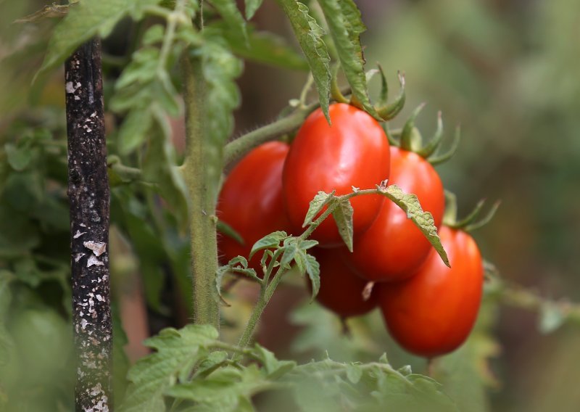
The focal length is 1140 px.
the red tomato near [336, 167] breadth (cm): 4.5
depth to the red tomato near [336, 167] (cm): 51.2
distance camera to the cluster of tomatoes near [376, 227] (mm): 542
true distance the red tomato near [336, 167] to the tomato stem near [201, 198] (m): 0.073
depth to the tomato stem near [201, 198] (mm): 470
